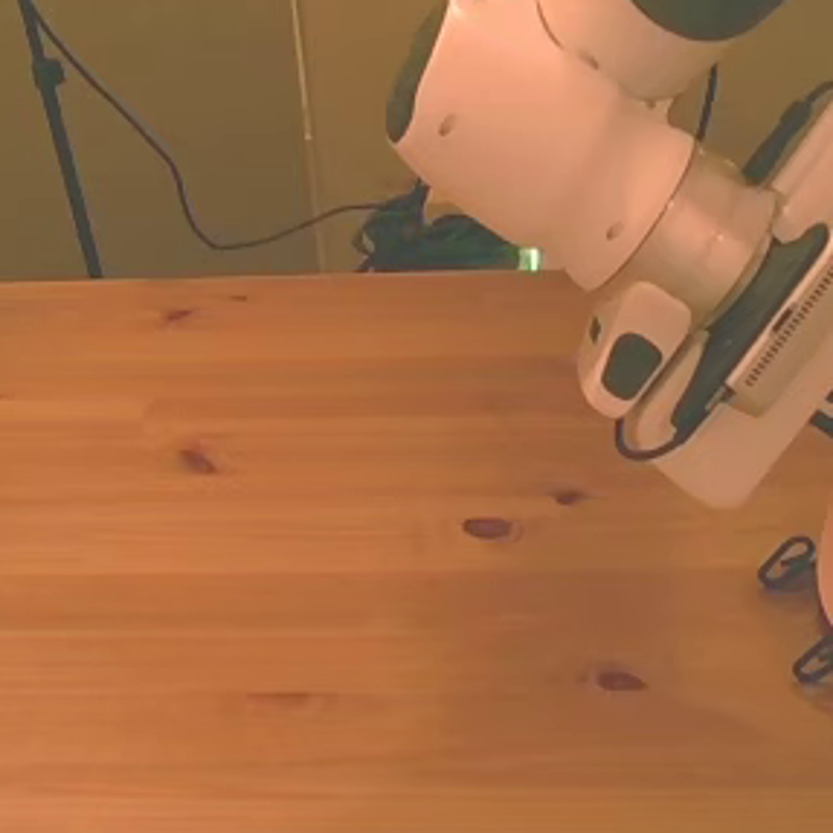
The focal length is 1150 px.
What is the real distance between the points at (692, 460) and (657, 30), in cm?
20.4
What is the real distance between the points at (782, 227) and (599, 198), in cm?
9.1
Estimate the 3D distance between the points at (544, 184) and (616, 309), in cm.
7.4
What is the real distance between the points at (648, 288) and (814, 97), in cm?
11.8
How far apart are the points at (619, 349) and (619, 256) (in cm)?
4.6
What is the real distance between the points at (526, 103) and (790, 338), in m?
0.170
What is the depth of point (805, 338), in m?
0.542
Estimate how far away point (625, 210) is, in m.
0.506
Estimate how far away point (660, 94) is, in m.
0.547
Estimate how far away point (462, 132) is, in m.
0.499
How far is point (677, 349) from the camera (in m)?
0.530
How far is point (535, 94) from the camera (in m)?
0.497
